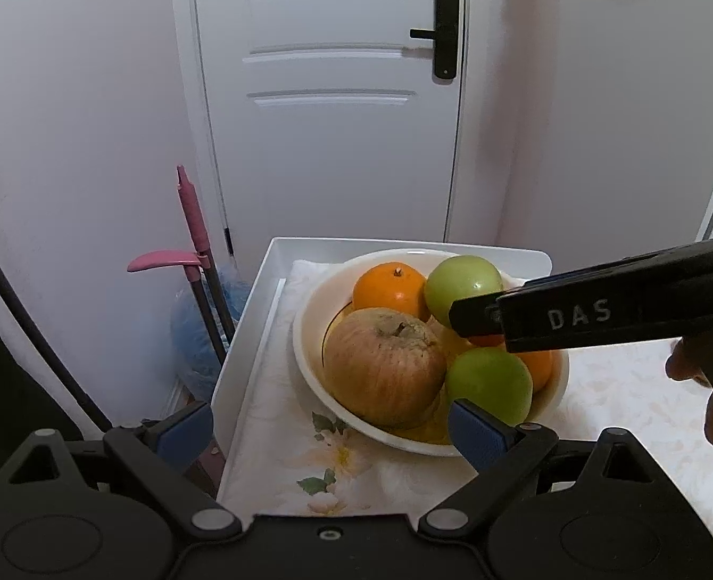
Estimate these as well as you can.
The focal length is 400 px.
Looking at this photo, what's the depth of the point at column 408, row 172 in inches? Use a full sentence. The point at column 408, row 172 lies at roughly 47.8 in from the camera.
Give me the range from the camera to the point at column 539, row 149. Answer in inches. Use a full sentence. The point at column 539, row 149 appears at a camera distance of 37.7 in.
How much is the distance from the point at column 183, row 357 to the point at column 539, row 149 in inches? Use a full sentence. The point at column 183, row 357 and the point at column 539, row 149 are 42.4 in apart.
Estimate the distance from the camera to the point at column 539, row 157. Answer in inches. Use a full sentence. The distance between the lens and the point at column 539, row 157 is 37.9 in.
Estimate the camera's range to the point at column 187, row 257. Answer in inches. Use a full sentence. The distance between the lens and the point at column 187, row 257 is 19.2 in.
depth of the point at column 65, row 532
Answer in inches. Use a full sentence. The point at column 65, row 532 is at a depth of 1.7 in.
whether the point at column 183, row 357 is farther from the viewer than the point at column 369, row 442
(yes/no) yes
